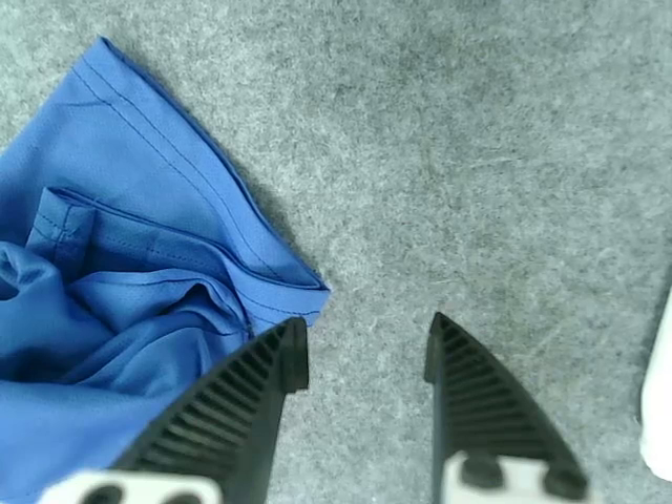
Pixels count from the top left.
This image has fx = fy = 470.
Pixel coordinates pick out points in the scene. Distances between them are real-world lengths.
Q: Pixel <621, 457> to pixel <462, 383>, how far?
A: Somewhere around 7.7 inches.
Q: If I'm looking through this camera, how far away is pixel <621, 457>?
A: About 9.4 inches from the camera.
Q: Where along the depth axis is pixel <492, 227>, counting from the camera?
A: 8.3 inches or so.
Q: Measure the straight-line distance from pixel <321, 334> to pixel <211, 286>.
A: Estimated: 2.3 inches.
Q: dist pixel <356, 162> to pixel <492, 227>?
A: ~2.6 inches
